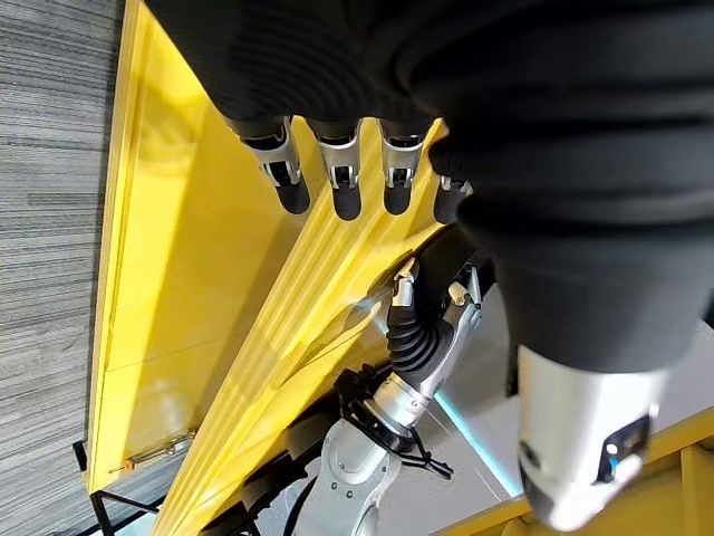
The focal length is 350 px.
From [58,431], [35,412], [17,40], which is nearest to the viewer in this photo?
[17,40]

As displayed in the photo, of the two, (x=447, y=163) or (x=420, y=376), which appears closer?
(x=447, y=163)

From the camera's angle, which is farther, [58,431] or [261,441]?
[58,431]

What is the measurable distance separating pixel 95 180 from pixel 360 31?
32.78 inches

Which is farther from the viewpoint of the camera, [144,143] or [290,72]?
[144,143]

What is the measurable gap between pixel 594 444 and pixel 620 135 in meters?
0.07

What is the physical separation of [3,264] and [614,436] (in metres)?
0.98

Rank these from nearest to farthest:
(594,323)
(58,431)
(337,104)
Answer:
(594,323) → (337,104) → (58,431)

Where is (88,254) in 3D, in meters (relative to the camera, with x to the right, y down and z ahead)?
(-0.622, -0.077, 0.787)

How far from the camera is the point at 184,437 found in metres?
1.37

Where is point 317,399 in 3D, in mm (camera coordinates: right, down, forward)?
(-67, 155, 488)

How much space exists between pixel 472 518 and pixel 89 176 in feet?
3.28

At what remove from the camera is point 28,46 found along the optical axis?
48.2 centimetres

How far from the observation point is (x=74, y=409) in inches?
45.29

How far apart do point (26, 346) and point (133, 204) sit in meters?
0.64

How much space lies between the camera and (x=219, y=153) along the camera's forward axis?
0.56m

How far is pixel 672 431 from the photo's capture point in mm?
486

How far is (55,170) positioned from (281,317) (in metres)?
0.64

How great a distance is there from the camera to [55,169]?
24.47 inches

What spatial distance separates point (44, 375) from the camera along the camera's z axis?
959 millimetres

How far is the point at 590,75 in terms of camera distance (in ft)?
0.13

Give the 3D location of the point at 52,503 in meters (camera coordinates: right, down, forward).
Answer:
(-1.376, 0.945, 1.521)

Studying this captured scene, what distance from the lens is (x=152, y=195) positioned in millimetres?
541
